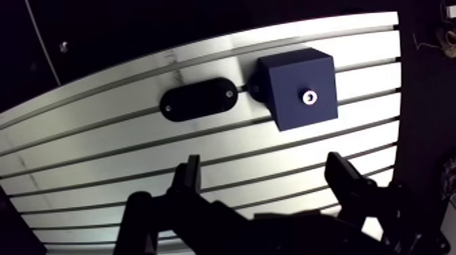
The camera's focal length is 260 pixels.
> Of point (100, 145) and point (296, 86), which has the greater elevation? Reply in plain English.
It's point (296, 86).
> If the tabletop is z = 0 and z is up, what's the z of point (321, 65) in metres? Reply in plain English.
Its height is 0.069 metres.
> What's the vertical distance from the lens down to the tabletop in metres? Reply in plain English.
The camera is at 0.329 metres.
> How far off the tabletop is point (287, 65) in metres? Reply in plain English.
It's 0.069 metres up.
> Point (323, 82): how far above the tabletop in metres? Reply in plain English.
Its height is 0.070 metres.
